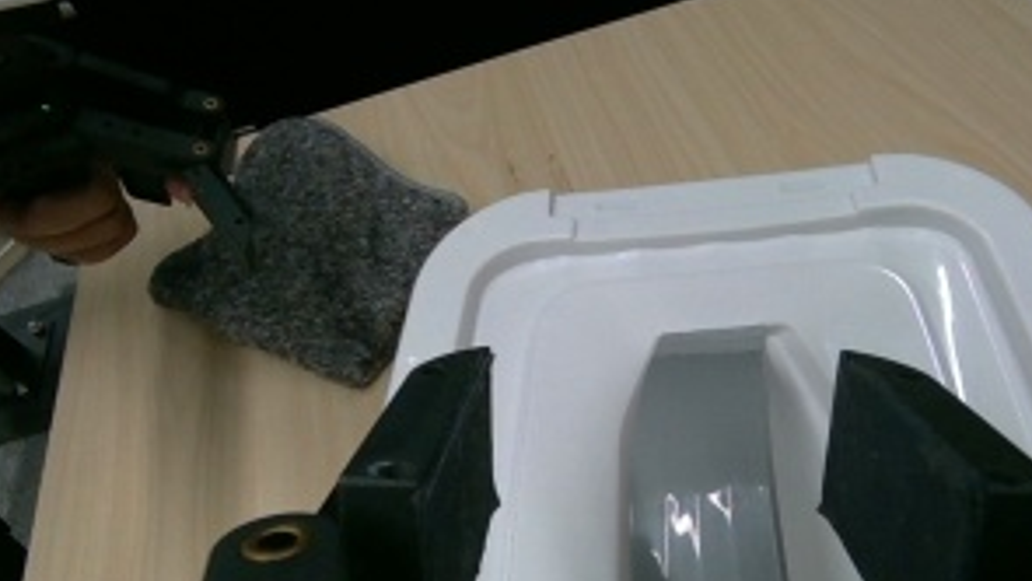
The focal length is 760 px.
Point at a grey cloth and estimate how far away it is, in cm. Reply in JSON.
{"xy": [309, 253], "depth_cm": 36.9}
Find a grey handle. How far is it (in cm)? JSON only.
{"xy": [711, 523], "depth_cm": 13.3}
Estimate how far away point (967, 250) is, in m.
0.199
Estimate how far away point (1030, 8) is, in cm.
46.2
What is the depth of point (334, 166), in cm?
40.3
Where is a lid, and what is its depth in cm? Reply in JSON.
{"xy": [967, 281], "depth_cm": 20.0}
